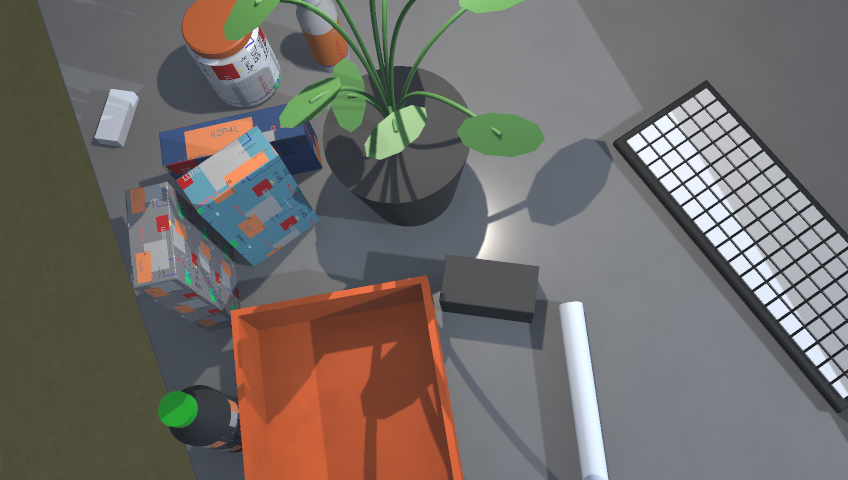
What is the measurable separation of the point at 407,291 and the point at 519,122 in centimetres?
28.6

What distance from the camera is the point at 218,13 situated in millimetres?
856

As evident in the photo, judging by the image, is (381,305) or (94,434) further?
(94,434)

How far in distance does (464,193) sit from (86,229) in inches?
51.10

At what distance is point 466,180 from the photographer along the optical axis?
90.4 cm

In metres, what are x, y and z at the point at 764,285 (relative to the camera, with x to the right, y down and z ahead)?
(0.350, 0.047, 0.822)

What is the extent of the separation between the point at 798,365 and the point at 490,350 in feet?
1.016

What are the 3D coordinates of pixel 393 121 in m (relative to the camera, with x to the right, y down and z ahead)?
(-0.025, -0.097, 0.652)

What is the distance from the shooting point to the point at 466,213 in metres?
0.892

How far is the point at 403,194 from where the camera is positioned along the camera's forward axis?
0.762 meters

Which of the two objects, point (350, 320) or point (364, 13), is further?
point (364, 13)

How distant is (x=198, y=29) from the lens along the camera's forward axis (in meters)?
0.852

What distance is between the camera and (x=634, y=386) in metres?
0.818

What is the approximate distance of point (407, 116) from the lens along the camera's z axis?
2.148ft

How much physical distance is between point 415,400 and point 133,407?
1.126 m

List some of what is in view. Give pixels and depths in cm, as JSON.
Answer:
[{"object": "block", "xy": [117, 117], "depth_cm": 94.9}, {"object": "box", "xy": [489, 288], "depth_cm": 81.2}]

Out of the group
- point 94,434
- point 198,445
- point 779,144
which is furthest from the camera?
point 94,434

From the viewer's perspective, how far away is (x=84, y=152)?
1951 millimetres
